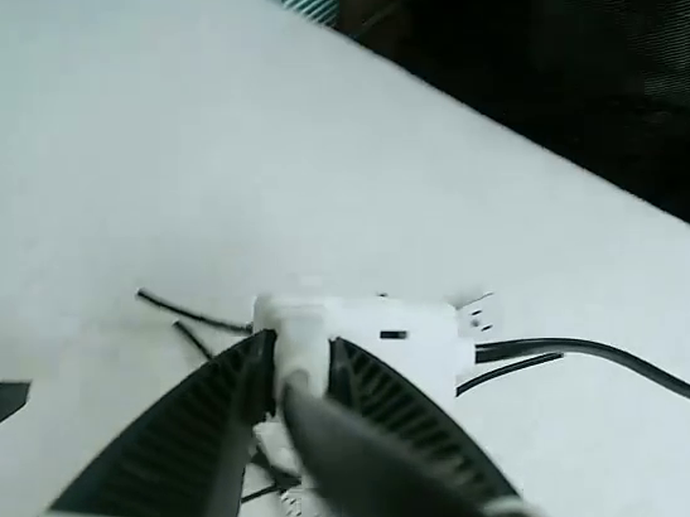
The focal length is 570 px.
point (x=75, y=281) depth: 370 millimeters
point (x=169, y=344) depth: 353 millimeters
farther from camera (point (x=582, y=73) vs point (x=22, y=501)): point (x=582, y=73)
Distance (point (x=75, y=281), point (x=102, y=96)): 175 millimeters
